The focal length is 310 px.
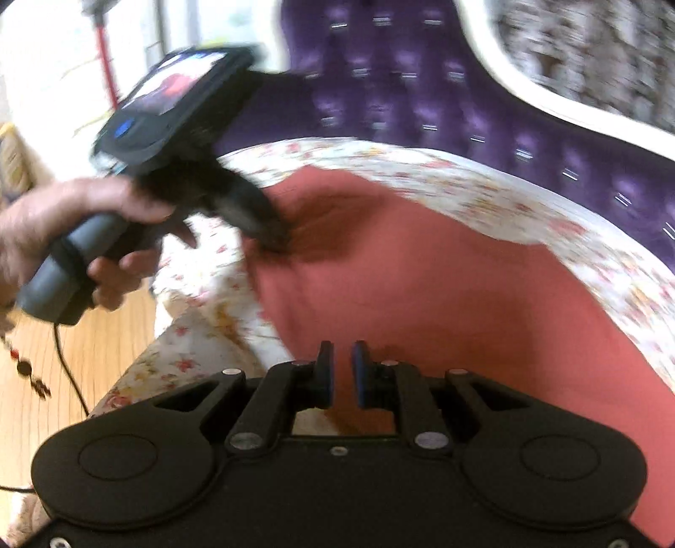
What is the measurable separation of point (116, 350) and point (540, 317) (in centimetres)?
103.0

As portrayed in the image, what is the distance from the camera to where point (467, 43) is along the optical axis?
0.457m

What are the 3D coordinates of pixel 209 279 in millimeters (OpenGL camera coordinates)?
(-134, -2, -302)

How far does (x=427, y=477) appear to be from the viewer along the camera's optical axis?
0.046 metres

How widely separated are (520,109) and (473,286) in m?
0.429

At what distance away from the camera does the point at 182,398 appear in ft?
0.233

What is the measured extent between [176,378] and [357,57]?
2.205ft

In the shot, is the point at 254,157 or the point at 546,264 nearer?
the point at 546,264

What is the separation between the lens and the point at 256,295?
0.276m

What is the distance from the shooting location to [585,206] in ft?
1.294

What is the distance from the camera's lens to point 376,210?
13.19 inches

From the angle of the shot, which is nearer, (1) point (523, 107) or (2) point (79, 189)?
(2) point (79, 189)

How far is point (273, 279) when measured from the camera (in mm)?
260

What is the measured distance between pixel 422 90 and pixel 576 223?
393 mm

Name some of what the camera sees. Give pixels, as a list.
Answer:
- black cable (68, 370)

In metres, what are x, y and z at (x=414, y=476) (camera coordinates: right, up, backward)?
(0.013, -0.036, -0.047)

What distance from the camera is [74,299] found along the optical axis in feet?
0.427
